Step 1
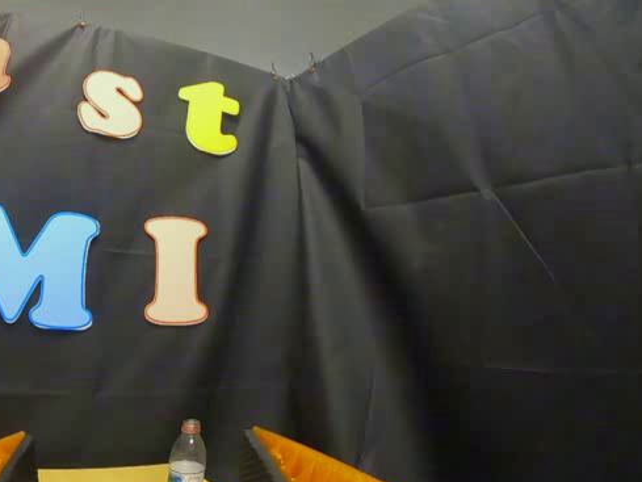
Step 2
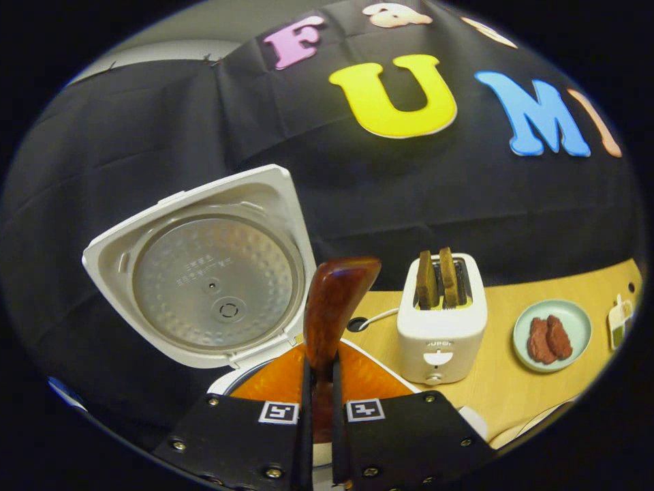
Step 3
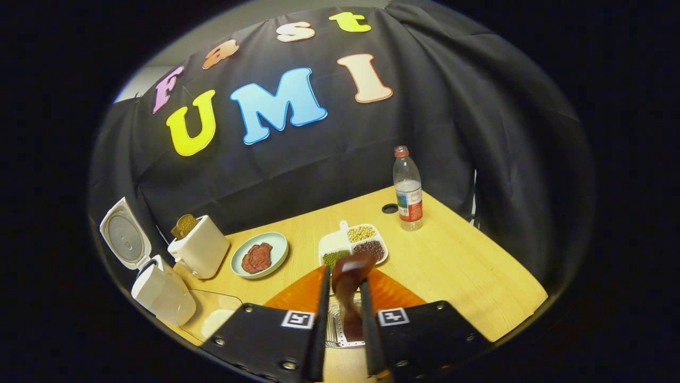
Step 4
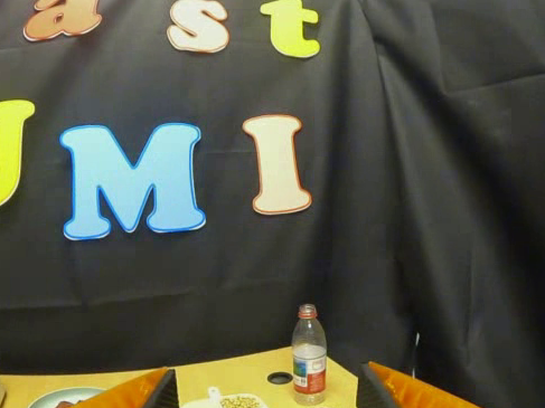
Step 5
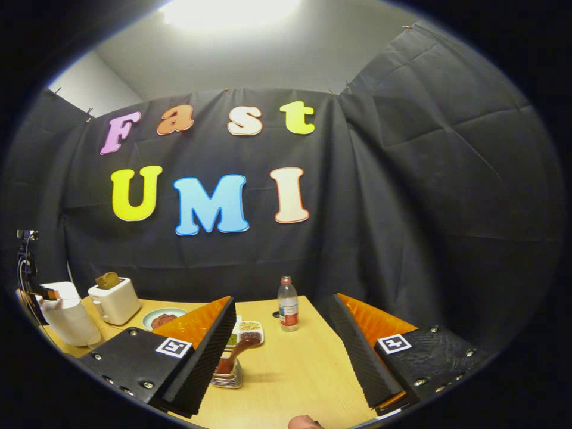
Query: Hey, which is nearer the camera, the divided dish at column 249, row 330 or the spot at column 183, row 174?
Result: divided dish at column 249, row 330
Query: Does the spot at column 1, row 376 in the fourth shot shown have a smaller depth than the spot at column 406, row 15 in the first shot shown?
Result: Yes
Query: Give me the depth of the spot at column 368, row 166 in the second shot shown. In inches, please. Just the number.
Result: 21.5
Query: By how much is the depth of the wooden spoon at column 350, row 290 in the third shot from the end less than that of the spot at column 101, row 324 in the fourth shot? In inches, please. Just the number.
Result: 25.2
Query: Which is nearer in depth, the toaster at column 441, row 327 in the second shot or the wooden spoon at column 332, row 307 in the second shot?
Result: wooden spoon
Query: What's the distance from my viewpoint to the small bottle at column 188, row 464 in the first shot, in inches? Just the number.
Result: 22.3
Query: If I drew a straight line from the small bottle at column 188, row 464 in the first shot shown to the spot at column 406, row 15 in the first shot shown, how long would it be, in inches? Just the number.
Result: 52.0
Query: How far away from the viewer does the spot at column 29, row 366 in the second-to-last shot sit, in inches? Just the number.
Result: 25.9
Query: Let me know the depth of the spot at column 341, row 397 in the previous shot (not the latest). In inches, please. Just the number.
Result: 22.9
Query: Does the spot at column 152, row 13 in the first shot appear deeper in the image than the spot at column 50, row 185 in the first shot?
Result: Yes
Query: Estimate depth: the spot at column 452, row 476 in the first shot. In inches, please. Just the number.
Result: 29.9
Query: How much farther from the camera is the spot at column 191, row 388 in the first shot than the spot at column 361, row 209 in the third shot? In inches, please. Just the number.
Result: 15.8
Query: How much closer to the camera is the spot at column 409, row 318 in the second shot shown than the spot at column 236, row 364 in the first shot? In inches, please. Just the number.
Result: 30.9
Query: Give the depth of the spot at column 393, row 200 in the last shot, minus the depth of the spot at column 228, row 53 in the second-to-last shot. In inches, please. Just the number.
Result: -9.0
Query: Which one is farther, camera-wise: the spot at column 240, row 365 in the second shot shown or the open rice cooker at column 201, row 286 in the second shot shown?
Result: spot at column 240, row 365 in the second shot shown
